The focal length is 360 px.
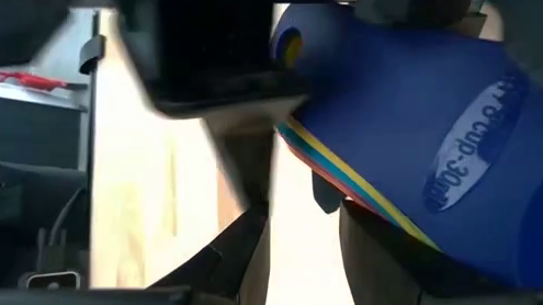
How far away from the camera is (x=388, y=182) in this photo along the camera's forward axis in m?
0.081

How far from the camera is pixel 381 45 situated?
0.087 m

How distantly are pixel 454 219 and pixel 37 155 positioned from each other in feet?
7.973

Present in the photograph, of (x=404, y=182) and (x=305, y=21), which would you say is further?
(x=305, y=21)

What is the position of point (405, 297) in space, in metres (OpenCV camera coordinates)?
(0.025, 0.027, 0.065)

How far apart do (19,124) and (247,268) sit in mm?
2536

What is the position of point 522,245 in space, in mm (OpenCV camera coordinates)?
(45, 17, 63)

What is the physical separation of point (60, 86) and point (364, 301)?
2873 millimetres

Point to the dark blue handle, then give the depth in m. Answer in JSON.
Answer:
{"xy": [442, 161], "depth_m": 0.072}

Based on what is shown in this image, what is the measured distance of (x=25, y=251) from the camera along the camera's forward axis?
1.092 ft

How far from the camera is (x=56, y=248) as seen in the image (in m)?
0.341

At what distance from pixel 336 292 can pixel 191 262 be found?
0.125m

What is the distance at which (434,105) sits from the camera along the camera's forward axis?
0.250 feet

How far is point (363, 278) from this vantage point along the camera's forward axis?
0.279 ft

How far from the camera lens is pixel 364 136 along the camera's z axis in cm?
8.8

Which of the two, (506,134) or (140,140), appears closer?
(506,134)

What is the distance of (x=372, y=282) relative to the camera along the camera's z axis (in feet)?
0.262

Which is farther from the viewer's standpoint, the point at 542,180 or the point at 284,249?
the point at 284,249
